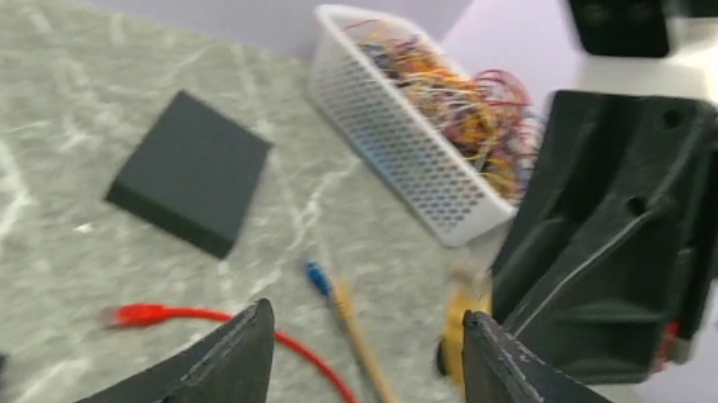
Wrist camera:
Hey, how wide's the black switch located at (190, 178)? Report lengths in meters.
Approximately 0.095 meters
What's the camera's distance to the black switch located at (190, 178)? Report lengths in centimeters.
Approximately 47.0 centimeters
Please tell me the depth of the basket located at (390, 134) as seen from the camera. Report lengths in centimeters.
Approximately 67.6 centimeters
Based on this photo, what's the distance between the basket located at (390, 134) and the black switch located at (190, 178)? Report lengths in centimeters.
Approximately 27.1 centimeters
